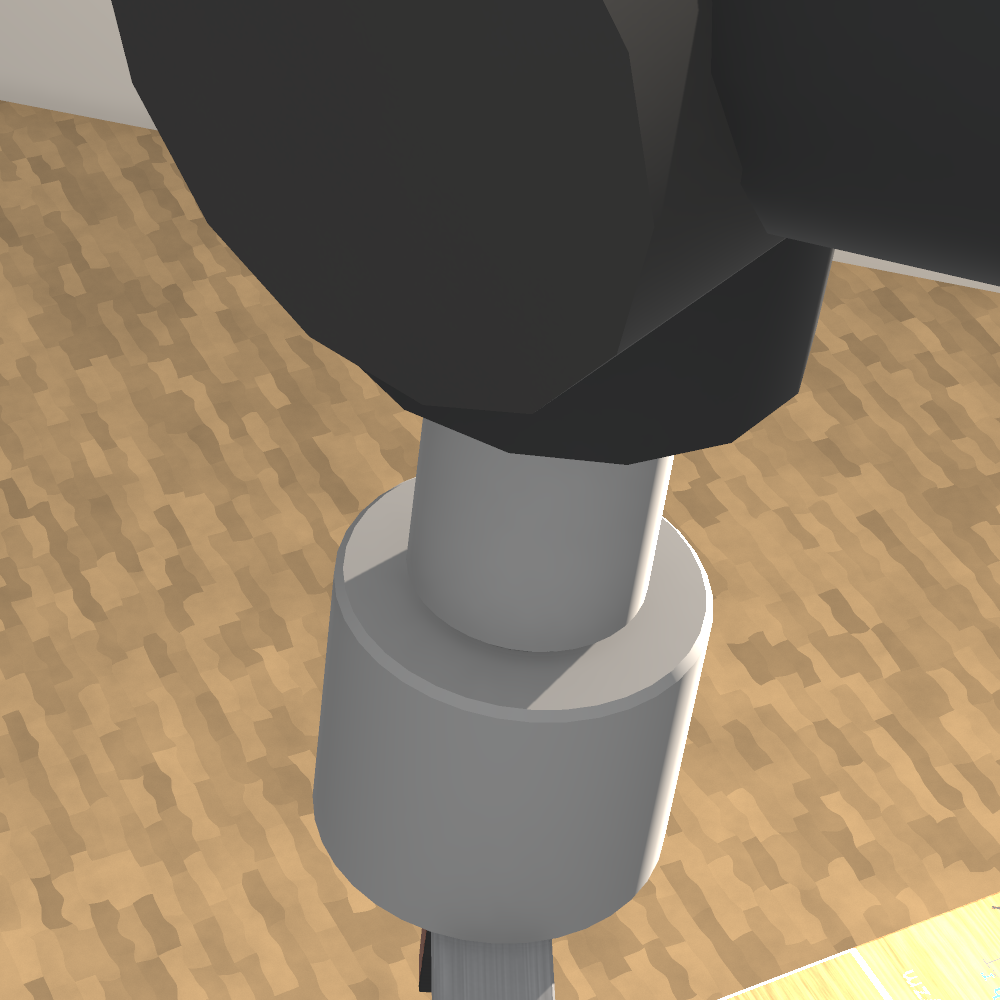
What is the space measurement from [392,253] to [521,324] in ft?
0.079

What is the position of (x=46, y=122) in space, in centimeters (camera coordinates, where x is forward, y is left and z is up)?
(300.4, 50.4, 41.9)

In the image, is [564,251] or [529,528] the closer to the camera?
[564,251]

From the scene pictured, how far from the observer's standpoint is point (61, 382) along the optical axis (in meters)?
2.653

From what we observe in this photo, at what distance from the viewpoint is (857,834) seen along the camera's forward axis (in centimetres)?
220.2

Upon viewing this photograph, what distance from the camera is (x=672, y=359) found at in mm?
395

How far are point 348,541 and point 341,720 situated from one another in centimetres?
3.2

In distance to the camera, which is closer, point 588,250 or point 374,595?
point 588,250

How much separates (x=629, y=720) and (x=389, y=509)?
6.1 centimetres

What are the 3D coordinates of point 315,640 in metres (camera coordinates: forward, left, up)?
(2.376, 0.162, -0.123)

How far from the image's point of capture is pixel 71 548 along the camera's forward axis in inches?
97.21

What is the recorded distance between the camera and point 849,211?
0.333m

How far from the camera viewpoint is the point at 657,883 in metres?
2.163

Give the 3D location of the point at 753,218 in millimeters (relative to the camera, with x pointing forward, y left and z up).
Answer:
(355, -33, 37)

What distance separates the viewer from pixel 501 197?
1.149ft

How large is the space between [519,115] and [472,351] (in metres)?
0.043

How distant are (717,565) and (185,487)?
50.4 cm

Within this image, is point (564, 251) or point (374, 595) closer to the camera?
point (564, 251)

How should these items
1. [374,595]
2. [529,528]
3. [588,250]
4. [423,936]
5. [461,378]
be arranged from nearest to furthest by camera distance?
[588,250] → [461,378] → [529,528] → [374,595] → [423,936]

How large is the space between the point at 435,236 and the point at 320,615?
2.046 metres

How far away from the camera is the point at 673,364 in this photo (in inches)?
15.58

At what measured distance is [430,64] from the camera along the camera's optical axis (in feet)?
1.137

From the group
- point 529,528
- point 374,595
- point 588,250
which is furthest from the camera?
point 374,595
